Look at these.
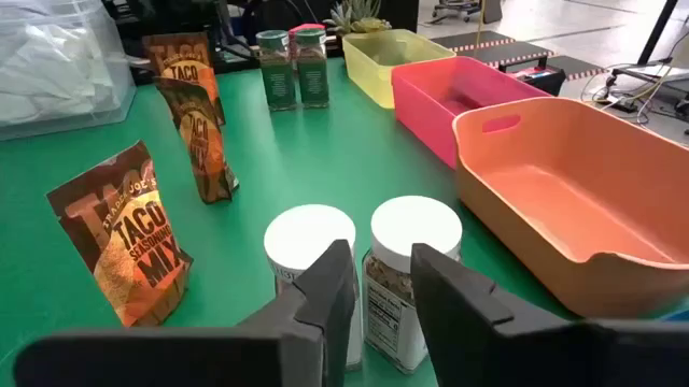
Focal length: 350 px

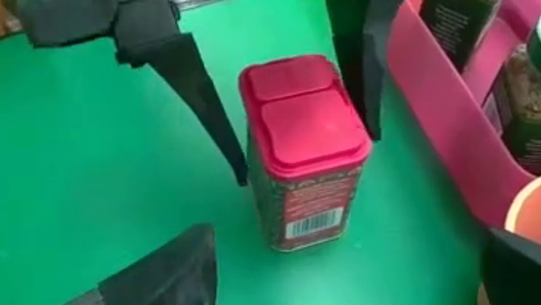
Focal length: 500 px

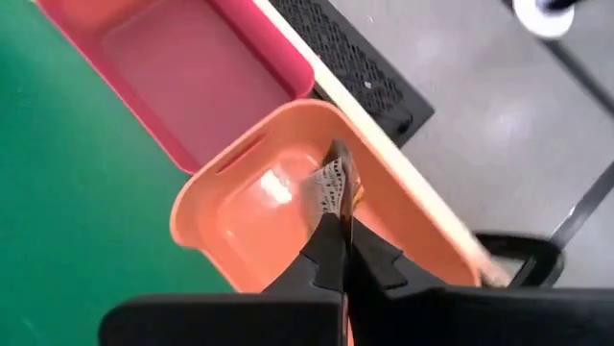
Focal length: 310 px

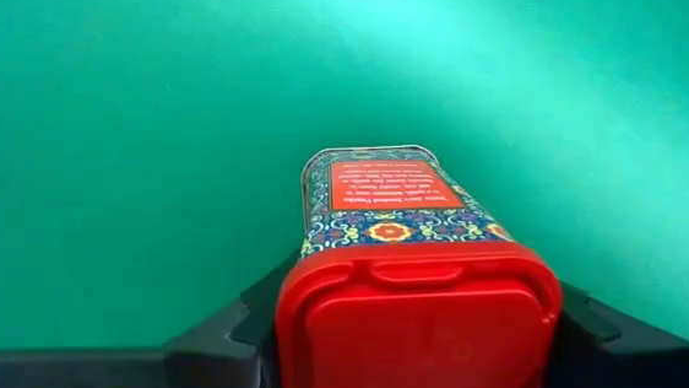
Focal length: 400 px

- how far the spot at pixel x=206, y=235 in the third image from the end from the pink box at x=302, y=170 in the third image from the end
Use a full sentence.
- In the real scene, the spot at pixel x=206, y=235 in the third image from the end and the pink box at x=302, y=170 in the third image from the end are separated by 11.5 cm, point to point.
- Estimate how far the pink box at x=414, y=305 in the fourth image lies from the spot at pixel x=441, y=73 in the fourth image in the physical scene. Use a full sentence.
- The 3D distance between the spot at pixel x=441, y=73 in the fourth image and the pink box at x=414, y=305 in the fourth image comes to 11.0 cm.
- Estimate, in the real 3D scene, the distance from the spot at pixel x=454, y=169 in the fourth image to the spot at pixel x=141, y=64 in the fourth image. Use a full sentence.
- The estimated distance from the spot at pixel x=141, y=64 in the fourth image to the spot at pixel x=454, y=169 in the fourth image is 13.0 cm.
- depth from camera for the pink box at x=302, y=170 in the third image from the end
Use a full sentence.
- From the lens, the pink box at x=302, y=170 in the third image from the end is about 21.0 cm away.
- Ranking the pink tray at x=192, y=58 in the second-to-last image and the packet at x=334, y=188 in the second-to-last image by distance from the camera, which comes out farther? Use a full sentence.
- In terms of distance to the camera, between the pink tray at x=192, y=58 in the second-to-last image and the packet at x=334, y=188 in the second-to-last image the larger belongs to the pink tray.
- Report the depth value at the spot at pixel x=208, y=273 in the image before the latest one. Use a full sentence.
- The spot at pixel x=208, y=273 in the image before the latest one sits 27.6 cm from the camera.
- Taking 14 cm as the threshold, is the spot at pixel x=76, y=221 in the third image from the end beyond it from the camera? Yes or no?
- Yes
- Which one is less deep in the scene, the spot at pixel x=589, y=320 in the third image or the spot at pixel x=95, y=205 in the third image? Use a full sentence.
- Of the spot at pixel x=589, y=320 in the third image and the spot at pixel x=95, y=205 in the third image, the camera is closer to the spot at pixel x=589, y=320 in the third image.
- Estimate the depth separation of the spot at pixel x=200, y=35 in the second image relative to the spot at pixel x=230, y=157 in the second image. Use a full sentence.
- Behind the spot at pixel x=230, y=157 in the second image, at a greater camera distance, sits the spot at pixel x=200, y=35 in the second image, by 14.3 cm.
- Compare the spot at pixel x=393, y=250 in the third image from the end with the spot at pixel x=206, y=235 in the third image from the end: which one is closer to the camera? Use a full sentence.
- Between the spot at pixel x=393, y=250 in the third image from the end and the spot at pixel x=206, y=235 in the third image from the end, the one closer to the camera is the spot at pixel x=206, y=235 in the third image from the end.
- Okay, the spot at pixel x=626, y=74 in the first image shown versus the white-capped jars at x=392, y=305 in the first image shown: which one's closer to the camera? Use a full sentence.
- Of the spot at pixel x=626, y=74 in the first image shown and the white-capped jars at x=392, y=305 in the first image shown, the lower depth value goes to the white-capped jars at x=392, y=305 in the first image shown.
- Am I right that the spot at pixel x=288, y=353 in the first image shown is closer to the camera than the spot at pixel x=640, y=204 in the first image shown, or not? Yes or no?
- Yes
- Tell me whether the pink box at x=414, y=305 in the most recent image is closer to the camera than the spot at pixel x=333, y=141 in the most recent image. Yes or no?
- Yes
